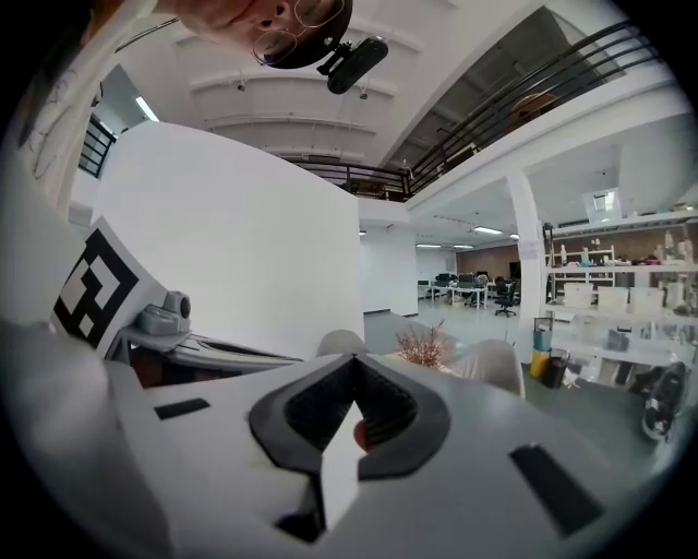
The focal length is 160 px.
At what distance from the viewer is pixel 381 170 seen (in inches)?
137.93

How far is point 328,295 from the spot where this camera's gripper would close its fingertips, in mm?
1493

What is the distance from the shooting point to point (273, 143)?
182.95 inches

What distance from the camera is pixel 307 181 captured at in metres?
1.52

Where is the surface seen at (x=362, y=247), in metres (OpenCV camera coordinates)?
(0.351, -0.864, 4.607)

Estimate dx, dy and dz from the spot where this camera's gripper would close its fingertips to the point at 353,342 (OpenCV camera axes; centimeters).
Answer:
(3.3, 39.7, 100.1)

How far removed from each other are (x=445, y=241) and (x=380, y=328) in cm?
364.5

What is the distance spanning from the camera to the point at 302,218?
150.8cm

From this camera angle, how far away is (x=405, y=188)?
3.81 m

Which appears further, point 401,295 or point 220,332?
point 401,295

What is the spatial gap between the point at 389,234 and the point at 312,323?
3.98 meters

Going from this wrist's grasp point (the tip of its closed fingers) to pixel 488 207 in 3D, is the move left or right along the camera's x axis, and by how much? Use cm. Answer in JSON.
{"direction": "right", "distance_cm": 287.1}

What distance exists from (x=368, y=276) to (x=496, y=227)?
4.00 m

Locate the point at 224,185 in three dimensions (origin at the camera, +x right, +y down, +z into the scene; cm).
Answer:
(-123.7, -91.1, 126.4)

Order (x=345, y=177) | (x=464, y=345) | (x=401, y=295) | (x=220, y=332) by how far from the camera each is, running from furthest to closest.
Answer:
(x=401, y=295) → (x=345, y=177) → (x=464, y=345) → (x=220, y=332)

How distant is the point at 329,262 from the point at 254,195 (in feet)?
3.25

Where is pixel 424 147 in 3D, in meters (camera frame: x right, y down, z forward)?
(2.567, -4.474, 4.542)

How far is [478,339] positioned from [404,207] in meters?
3.12

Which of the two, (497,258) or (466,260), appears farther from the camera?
(466,260)

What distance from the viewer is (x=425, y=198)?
9.439 feet

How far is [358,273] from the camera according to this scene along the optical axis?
5.528 feet

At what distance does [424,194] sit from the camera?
9.445 ft

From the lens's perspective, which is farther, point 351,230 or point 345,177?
point 345,177

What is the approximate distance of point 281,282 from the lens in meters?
1.46

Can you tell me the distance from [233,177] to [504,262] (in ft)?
20.88

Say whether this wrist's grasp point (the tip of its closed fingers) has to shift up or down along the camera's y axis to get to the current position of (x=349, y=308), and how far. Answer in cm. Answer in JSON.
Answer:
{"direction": "down", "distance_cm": 25.5}

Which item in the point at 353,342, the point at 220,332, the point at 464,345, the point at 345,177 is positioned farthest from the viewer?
the point at 345,177
